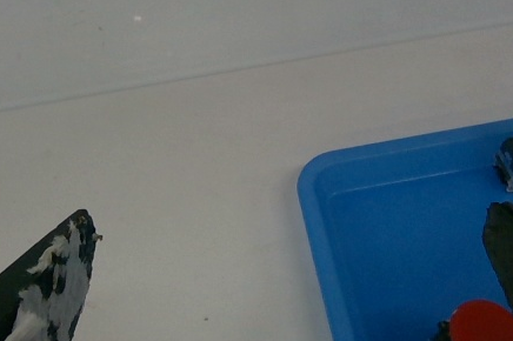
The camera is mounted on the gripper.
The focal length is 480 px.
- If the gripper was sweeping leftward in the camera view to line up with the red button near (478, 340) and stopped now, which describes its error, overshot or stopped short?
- overshot
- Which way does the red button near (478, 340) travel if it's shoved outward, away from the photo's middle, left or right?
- right
